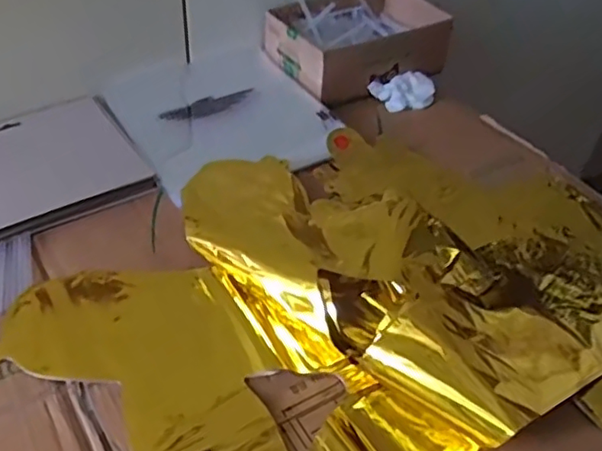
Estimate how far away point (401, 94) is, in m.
0.687
